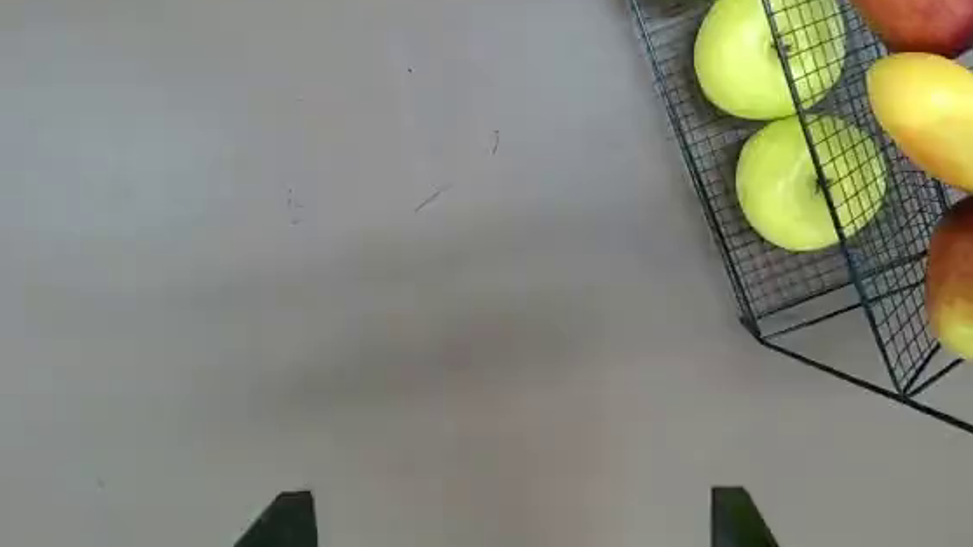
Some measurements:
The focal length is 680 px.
**Question:** Compute the left/right, up/down and forward/back components of the move to the green apple at (738, 63), in the hand frame.
**Answer:** Move the gripper 13.9 centimeters right, 15.6 centimeters up and 35.5 centimeters forward.

